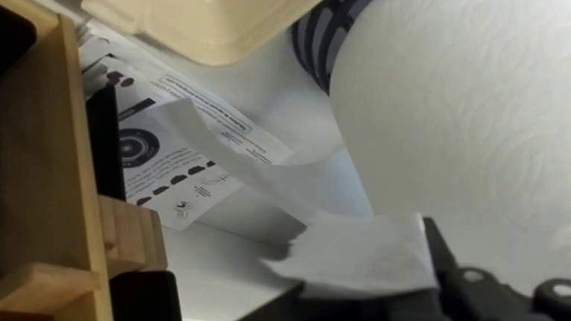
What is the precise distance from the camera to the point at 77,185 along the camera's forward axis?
24.1 cm

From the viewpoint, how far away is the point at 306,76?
38.6cm

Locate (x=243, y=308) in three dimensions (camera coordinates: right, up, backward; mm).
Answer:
(-40, -142, -516)

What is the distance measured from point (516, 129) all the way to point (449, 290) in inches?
4.65

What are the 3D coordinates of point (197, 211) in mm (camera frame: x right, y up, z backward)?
(-78, -45, -484)

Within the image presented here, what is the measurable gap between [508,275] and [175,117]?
0.24m

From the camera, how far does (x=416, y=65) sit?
250 millimetres

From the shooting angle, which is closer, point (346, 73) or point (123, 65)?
point (346, 73)

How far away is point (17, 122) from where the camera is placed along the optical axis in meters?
0.28

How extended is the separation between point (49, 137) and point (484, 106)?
198mm

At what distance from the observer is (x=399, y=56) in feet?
0.84

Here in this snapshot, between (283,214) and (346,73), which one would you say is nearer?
(346,73)

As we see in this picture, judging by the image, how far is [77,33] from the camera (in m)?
0.30

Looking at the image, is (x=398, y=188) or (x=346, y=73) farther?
(x=346, y=73)

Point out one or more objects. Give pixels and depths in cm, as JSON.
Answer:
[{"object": "roll", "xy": [521, 120], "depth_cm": 21.8}]

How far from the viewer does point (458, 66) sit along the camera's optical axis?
0.786 feet

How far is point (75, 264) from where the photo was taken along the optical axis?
0.23 meters
